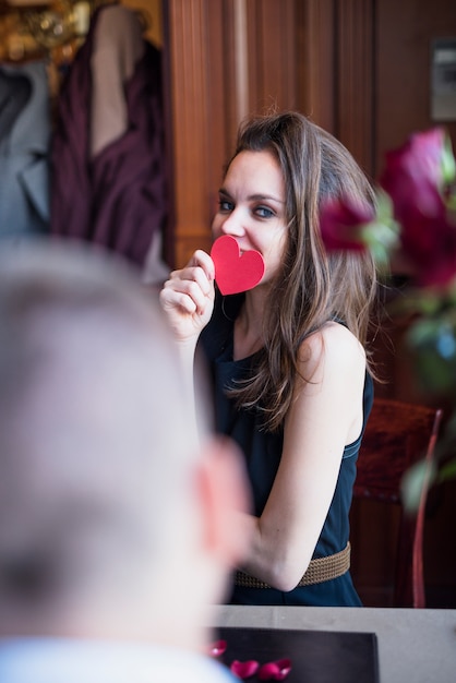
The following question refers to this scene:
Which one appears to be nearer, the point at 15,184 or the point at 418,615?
the point at 418,615

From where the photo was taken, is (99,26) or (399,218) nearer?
(399,218)

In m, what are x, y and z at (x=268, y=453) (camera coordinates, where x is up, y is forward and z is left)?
(-0.18, 1.42, -0.07)

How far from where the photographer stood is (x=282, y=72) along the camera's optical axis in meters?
2.31

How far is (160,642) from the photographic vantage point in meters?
0.49

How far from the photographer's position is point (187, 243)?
2.40m

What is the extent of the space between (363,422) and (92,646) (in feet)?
3.58

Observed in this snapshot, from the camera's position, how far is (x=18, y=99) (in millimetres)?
2562

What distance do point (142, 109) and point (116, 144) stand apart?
0.44ft

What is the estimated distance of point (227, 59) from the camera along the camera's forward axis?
231 cm

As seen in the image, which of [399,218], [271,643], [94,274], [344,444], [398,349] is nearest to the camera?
[94,274]

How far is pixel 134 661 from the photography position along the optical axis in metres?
0.48

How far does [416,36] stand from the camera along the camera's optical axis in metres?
2.32

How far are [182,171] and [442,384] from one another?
1.87 meters

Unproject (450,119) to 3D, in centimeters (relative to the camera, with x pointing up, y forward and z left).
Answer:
(59, 235, -59)

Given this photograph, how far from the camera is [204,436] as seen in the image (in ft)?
4.84

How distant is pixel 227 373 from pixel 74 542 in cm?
108

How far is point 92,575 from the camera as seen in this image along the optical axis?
45 cm

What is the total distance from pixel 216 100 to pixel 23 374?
6.57ft

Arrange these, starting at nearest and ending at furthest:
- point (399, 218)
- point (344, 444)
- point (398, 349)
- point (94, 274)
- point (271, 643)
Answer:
point (94, 274), point (399, 218), point (271, 643), point (344, 444), point (398, 349)

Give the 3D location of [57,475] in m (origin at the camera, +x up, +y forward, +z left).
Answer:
(-0.07, 0.43, 0.08)

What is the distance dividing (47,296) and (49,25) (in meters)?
2.56

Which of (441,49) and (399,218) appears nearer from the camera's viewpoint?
(399,218)
